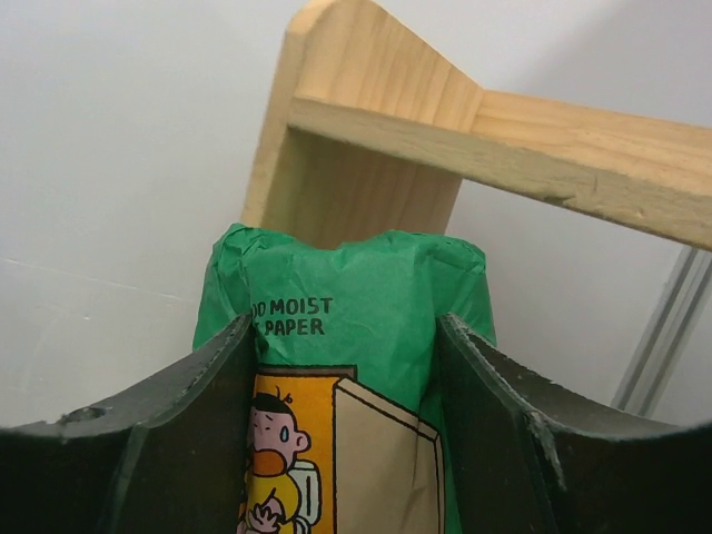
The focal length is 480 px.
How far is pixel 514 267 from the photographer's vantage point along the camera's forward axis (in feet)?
1.694

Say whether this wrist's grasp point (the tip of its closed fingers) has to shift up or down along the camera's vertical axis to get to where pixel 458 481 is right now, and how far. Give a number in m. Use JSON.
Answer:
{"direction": "down", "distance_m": 0.034}

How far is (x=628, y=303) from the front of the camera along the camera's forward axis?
0.533m

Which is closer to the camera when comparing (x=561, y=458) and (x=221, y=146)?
(x=561, y=458)

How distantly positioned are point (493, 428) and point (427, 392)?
0.153 ft

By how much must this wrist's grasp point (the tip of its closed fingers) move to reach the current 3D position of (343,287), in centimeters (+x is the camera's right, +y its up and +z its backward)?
(-0.2, 1.2, 2.1)

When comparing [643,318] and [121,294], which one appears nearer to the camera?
[121,294]

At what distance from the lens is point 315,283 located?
0.129m

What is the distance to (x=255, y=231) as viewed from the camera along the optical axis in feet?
0.522

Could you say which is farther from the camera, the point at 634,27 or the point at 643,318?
the point at 643,318

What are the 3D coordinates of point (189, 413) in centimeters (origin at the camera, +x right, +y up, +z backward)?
(-2.8, -2.4, -8.0)

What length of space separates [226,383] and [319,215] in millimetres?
154

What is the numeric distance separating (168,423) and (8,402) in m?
0.507

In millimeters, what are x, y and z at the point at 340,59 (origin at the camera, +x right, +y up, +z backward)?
(-7, 93, -215)

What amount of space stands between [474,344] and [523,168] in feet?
0.226

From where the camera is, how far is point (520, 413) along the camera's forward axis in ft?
0.244

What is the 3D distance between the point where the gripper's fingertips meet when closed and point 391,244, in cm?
2.8

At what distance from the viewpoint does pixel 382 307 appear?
12.7 cm

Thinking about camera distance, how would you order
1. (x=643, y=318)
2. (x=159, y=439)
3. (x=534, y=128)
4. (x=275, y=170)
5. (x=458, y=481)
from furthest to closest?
(x=643, y=318) → (x=534, y=128) → (x=275, y=170) → (x=458, y=481) → (x=159, y=439)

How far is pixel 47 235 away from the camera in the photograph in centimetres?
42.5

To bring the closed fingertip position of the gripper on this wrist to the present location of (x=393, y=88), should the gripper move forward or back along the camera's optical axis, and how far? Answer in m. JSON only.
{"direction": "forward", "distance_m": 0.105}

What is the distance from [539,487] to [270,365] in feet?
0.251

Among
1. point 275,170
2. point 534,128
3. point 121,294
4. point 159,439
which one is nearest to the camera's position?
point 159,439

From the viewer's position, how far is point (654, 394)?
0.539m

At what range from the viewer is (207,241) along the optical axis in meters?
0.448

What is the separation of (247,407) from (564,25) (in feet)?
1.566

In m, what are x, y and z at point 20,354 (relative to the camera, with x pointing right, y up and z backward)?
(-0.317, -0.083, -0.448)
